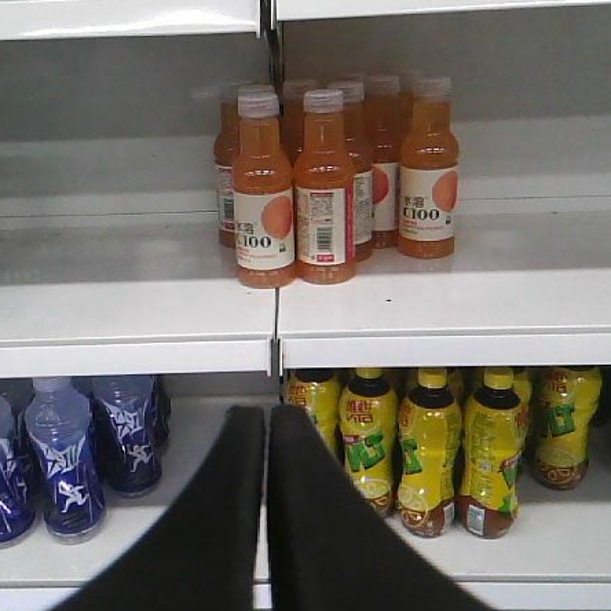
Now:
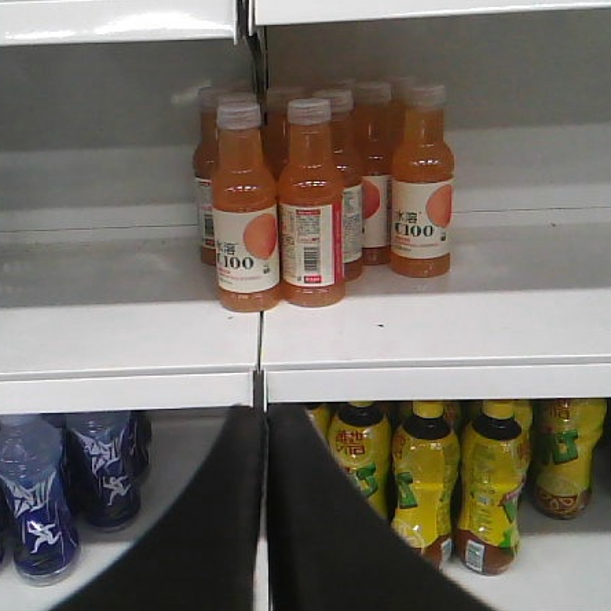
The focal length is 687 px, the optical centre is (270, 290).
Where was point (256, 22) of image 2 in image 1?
[277, 18]
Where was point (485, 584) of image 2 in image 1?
[485, 549]
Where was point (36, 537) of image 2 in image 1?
[66, 497]
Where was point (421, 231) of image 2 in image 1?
[427, 215]
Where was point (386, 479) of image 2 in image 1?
[392, 446]
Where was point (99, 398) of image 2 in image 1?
[129, 362]
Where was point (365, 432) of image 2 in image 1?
[373, 402]
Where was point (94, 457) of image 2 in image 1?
[119, 426]
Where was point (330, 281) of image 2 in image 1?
[342, 260]
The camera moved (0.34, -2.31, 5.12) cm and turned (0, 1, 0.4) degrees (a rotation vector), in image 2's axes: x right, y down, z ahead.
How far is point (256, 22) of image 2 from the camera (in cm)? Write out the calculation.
Match in image 1: (277, 18)
Lens distortion: small
Corrected for the turn = (277, 18) rotated by (0, -1, -0.4) degrees = (263, 18)
Disparity in x = 263 − 256 = 7 px, too small to triangulate
Depth ≈ 45.9 cm
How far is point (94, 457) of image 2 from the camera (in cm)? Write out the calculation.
Match in image 1: (119, 426)
Lens distortion: small
Corrected for the turn = (119, 426) rotated by (0, -1, -0.4) degrees = (107, 428)
Disparity in y = 428 − 457 = -29 px
Pixels from centre = 428 − 290 = 138 px
Depth = (focal length × move down − pixels from centre × move ahead) ÷ disparity = (687 × (-2.31) − 138 × 5.12) ÷ (-29) = (-1586.97 − 706.56) ÷ (-29) = -2293.53 ÷ (-29) = 79.1 cm
